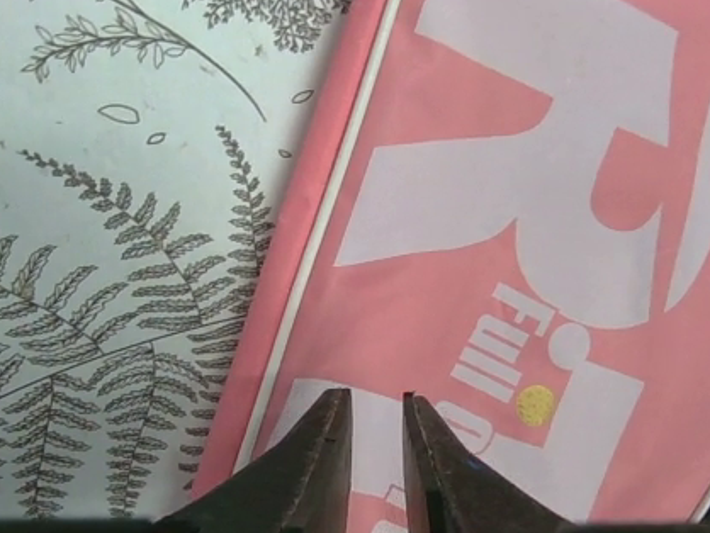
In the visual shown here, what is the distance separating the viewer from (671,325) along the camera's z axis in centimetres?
19.1

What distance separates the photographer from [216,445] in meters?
0.168

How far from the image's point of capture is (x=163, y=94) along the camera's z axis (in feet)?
0.523

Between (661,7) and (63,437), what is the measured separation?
0.186 m

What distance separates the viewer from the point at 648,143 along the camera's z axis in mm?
180

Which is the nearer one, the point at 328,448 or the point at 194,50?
the point at 328,448

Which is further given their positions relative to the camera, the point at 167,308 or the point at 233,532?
the point at 167,308

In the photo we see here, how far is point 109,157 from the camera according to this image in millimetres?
157

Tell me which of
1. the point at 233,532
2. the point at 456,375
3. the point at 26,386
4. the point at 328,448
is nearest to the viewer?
the point at 233,532

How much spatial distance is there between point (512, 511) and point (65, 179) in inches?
4.86

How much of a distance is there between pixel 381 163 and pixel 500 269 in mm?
43

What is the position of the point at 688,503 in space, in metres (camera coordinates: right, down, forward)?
(0.111, 0.078, 0.210)

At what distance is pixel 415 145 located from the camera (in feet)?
0.550

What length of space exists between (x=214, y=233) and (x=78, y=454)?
0.065m

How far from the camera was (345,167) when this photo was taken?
165 millimetres

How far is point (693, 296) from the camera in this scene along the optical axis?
19.1 cm

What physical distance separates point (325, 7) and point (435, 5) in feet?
0.090

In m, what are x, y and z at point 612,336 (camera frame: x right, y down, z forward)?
(0.074, 0.020, 0.188)

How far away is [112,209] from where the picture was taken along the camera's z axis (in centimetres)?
15.9

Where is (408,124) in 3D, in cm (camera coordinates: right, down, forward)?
(1.3, -3.4, 16.6)

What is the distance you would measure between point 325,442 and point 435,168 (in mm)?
85

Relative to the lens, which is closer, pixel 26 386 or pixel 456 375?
pixel 26 386

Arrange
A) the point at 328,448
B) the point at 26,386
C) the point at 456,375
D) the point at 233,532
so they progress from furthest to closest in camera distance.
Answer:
the point at 456,375 > the point at 26,386 > the point at 328,448 > the point at 233,532
